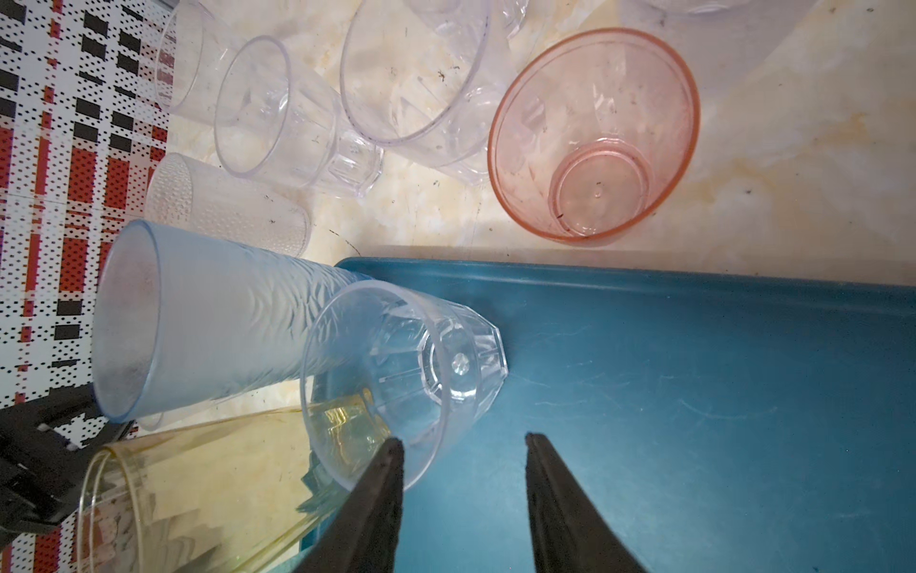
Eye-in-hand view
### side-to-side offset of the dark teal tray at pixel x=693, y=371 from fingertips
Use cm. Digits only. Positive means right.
11.5

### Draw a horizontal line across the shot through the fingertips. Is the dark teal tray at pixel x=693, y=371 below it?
no

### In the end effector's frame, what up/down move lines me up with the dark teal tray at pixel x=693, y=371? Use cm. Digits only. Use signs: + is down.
2.1

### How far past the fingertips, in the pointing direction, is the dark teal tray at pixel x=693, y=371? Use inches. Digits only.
2.5

